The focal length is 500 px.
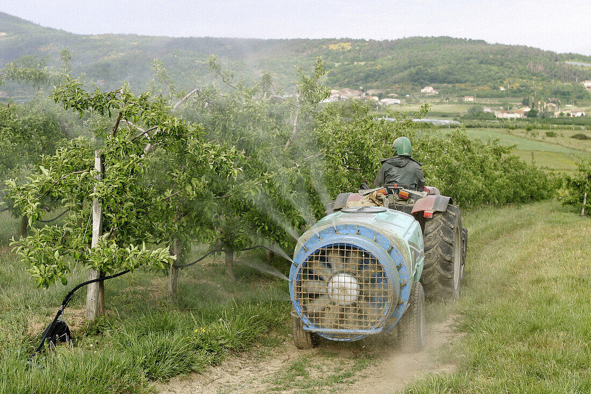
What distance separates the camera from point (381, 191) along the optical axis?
21.4ft

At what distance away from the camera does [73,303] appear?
622 cm

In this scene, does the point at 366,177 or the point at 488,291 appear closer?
the point at 488,291

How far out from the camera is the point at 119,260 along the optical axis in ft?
15.1

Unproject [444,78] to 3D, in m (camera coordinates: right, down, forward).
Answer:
(20.96, -16.71, 71.06)

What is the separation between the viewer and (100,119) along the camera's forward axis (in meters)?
7.16

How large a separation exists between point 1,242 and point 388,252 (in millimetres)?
8767

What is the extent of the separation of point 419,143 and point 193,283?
6.62 metres

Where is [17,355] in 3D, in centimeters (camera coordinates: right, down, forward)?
(-237, 135, 430)

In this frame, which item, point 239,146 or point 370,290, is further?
point 239,146

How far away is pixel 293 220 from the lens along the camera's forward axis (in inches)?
258

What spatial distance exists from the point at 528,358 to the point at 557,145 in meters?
48.9

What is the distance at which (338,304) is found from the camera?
4.71 m

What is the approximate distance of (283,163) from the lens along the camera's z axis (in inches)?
260

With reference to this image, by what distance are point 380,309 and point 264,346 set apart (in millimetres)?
1562

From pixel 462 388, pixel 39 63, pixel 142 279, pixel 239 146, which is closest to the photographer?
pixel 462 388

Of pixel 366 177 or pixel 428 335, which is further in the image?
pixel 366 177

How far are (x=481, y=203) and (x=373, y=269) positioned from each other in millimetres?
15050

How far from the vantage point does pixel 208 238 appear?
575cm

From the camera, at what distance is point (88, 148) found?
18.6 feet

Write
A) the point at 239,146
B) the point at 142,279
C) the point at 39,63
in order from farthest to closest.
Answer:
the point at 39,63 > the point at 142,279 > the point at 239,146

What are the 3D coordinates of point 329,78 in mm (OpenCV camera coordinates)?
(795, -2806, 11930)

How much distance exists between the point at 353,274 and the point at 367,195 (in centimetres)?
191
